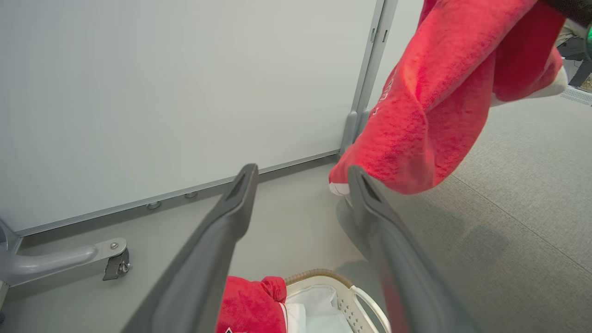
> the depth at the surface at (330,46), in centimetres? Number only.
62.2
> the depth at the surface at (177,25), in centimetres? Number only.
42.5
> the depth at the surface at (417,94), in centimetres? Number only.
14.8
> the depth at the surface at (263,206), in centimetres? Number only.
71.3
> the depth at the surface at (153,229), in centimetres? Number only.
61.0
